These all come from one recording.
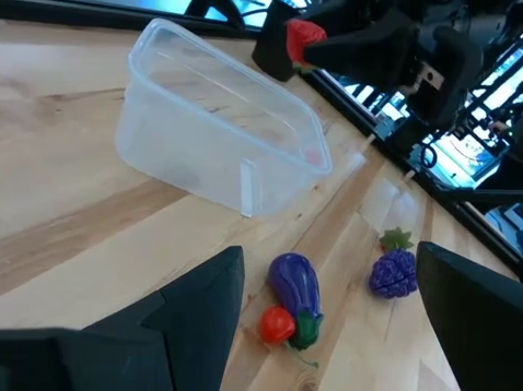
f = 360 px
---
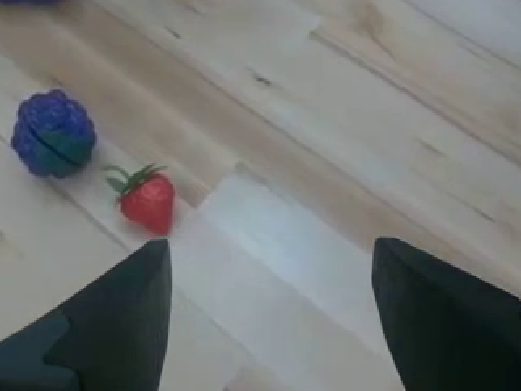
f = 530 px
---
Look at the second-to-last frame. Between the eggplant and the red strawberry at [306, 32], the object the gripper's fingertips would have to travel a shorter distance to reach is the eggplant.
